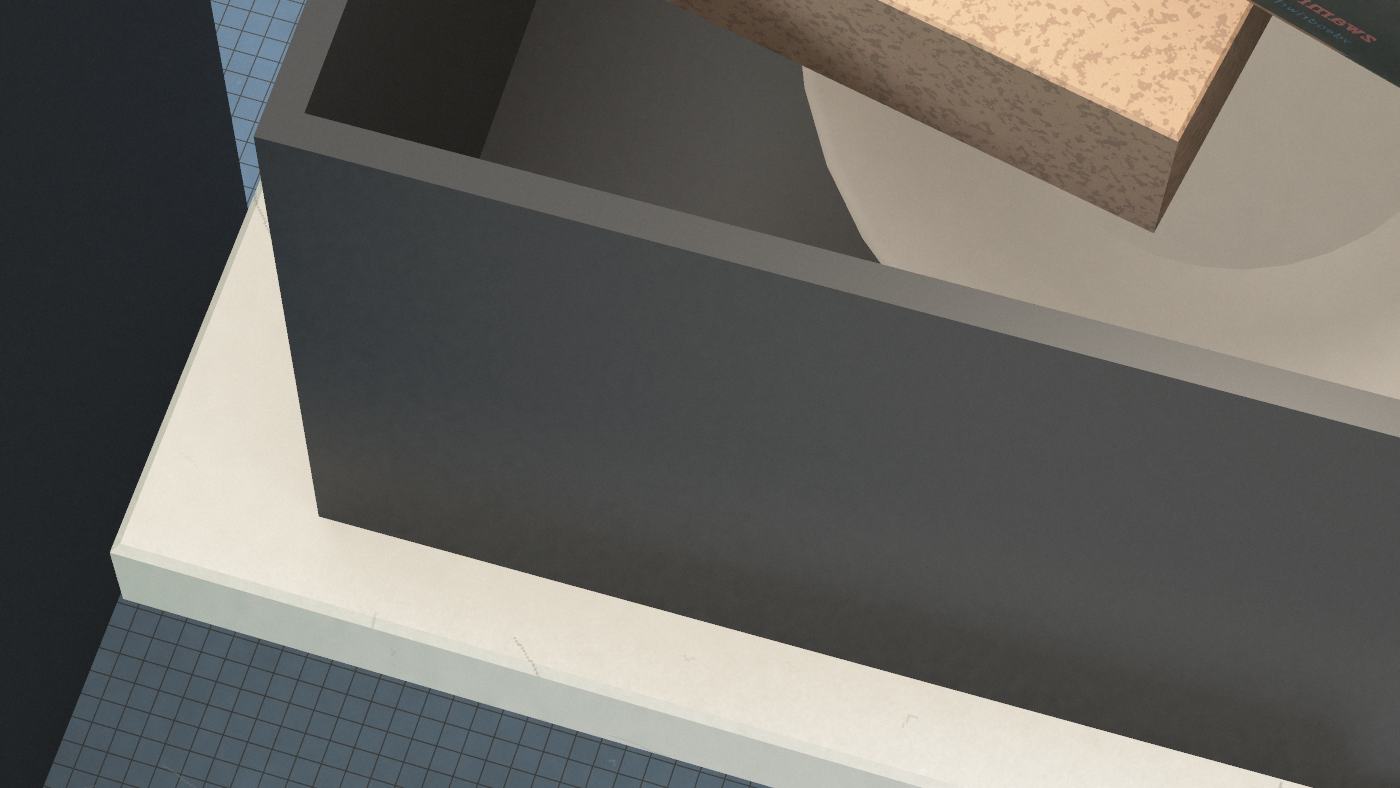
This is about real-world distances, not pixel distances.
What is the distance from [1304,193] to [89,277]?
0.922 m

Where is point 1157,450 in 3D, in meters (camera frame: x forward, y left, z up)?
(0.751, -0.085, -0.011)

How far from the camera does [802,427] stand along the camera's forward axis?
0.785 metres

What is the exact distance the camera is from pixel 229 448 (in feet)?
2.961

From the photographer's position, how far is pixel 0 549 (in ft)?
5.552

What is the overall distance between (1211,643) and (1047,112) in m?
0.119

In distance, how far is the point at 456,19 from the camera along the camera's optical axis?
0.863 m

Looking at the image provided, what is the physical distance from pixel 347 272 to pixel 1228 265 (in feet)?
0.674

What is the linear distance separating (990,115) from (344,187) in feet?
0.429

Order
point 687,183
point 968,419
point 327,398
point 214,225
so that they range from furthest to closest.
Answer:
point 214,225 > point 687,183 > point 327,398 > point 968,419

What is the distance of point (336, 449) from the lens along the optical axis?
0.860m

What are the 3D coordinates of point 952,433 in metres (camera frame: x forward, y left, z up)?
(0.769, -0.048, -0.008)

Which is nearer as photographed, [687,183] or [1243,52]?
[1243,52]

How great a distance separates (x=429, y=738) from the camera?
188.5cm

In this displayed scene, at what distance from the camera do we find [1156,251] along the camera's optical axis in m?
0.875

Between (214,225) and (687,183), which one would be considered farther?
(214,225)

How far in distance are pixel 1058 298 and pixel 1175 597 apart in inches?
3.43

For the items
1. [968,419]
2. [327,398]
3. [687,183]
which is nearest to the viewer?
[968,419]

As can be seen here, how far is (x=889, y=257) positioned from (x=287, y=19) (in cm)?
124.0

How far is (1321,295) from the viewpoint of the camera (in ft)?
2.863

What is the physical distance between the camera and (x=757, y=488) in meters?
0.816

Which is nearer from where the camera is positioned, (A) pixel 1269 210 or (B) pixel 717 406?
(B) pixel 717 406

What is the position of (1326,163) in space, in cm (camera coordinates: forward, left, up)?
(87.7, -13.6, 5.0)
